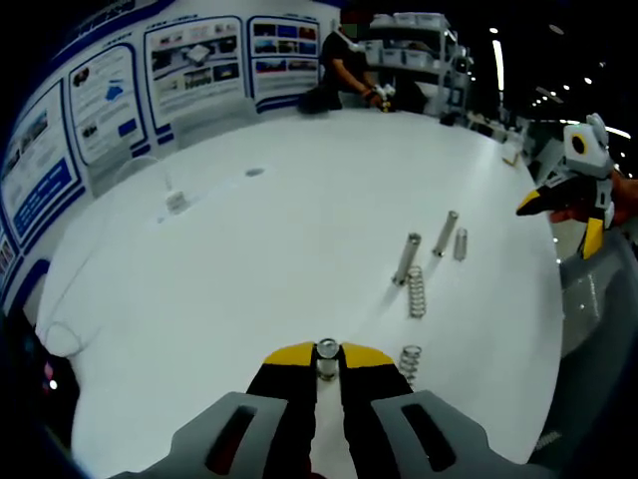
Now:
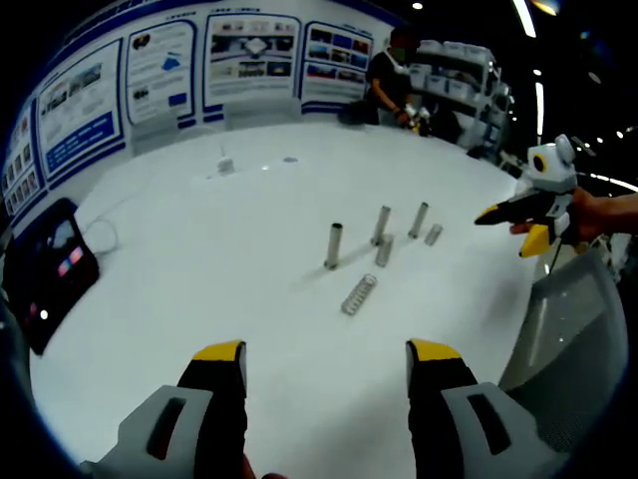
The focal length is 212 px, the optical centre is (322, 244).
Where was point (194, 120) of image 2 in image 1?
[148, 145]
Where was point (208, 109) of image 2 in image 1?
[160, 130]
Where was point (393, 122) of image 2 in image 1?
[357, 103]
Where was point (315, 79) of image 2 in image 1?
[265, 75]
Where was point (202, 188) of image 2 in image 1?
[155, 238]
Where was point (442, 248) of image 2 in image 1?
[474, 258]
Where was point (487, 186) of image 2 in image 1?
[473, 153]
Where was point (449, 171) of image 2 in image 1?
[434, 147]
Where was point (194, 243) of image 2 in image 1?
[160, 336]
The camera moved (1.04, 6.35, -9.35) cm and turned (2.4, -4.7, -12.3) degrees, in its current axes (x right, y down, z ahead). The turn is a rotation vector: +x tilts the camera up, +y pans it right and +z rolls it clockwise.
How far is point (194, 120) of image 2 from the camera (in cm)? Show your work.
Same point in image 1: (148, 145)
Lens distortion: too large to triangulate
Depth by eye ≈ 145.9 cm
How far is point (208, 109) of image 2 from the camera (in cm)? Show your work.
Same point in image 1: (160, 130)
Lens distortion: too large to triangulate
Depth by eye ≈ 147.1 cm
